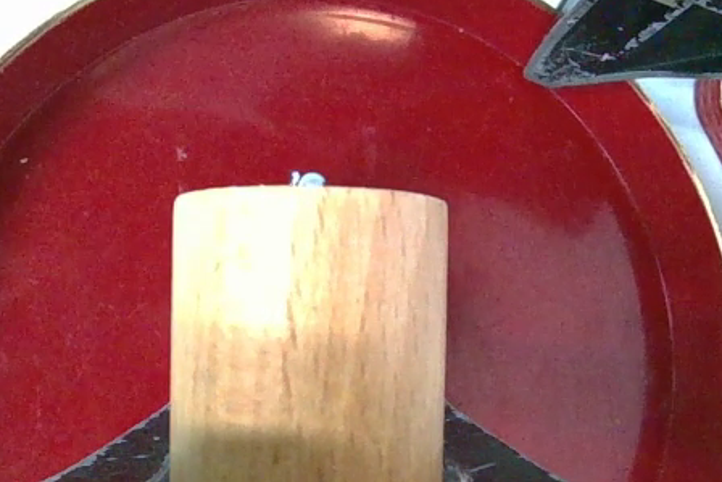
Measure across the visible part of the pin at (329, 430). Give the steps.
Real span: about 3.3 cm
Endpoints: (172, 427), (442, 433)
Span in the image = sqrt((442 - 172)^2 + (433 - 427)^2) = 270 px
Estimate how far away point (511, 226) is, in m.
0.26
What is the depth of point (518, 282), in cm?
26.2
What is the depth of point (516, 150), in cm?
26.0
